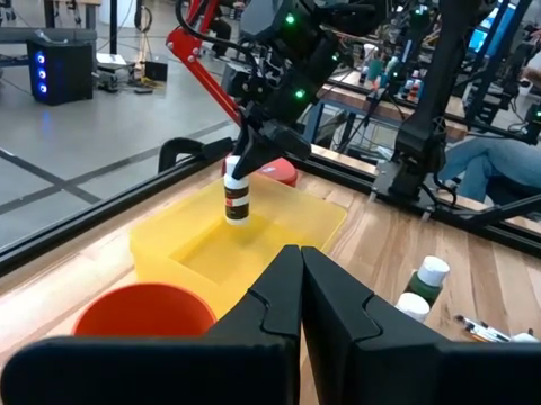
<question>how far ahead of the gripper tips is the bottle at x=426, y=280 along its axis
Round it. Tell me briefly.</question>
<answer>Approx. 0.26 m.</answer>
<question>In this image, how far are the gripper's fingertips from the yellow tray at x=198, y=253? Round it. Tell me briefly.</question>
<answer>Close to 0.39 m.</answer>
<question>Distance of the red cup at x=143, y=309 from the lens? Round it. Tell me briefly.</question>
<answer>Close to 0.26 m.</answer>
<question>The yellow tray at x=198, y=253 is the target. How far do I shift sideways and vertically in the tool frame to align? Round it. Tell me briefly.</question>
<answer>Go 0.10 m to the left and 0.17 m down.</answer>
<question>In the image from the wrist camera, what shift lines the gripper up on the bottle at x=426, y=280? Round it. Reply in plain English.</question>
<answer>0.17 m to the right and 0.16 m down in the gripper frame.</answer>
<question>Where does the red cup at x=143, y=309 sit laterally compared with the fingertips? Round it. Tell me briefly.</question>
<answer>I'd say 0.10 m to the left.</answer>
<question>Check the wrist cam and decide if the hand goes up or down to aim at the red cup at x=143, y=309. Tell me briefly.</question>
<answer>Move the hand down.</answer>
